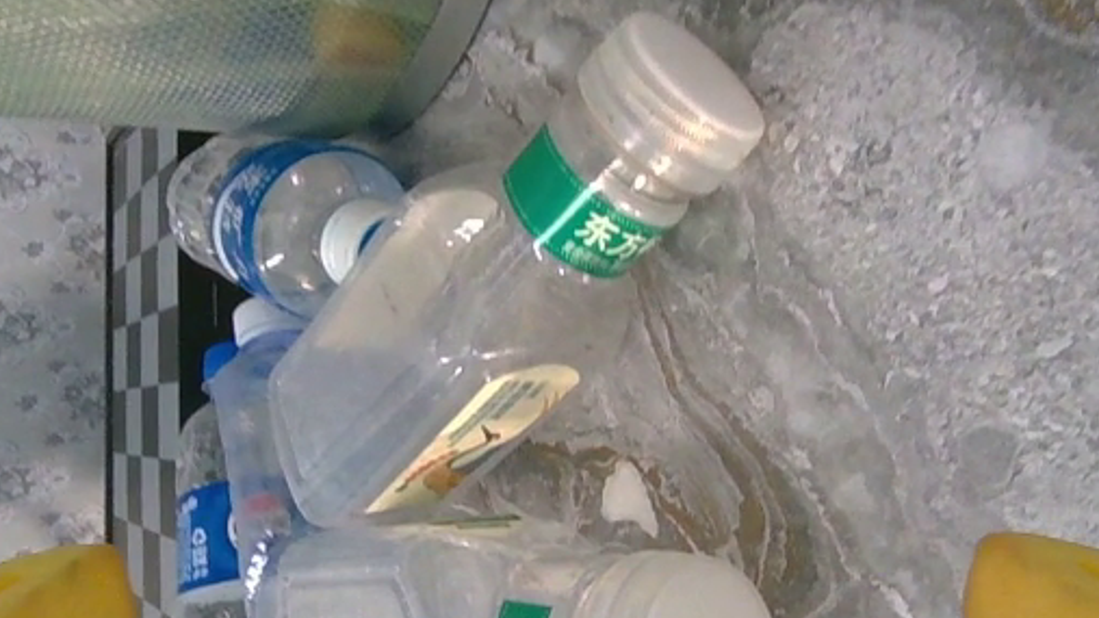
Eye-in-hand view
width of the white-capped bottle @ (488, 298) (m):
0.064
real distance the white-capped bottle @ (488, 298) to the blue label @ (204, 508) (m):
0.224
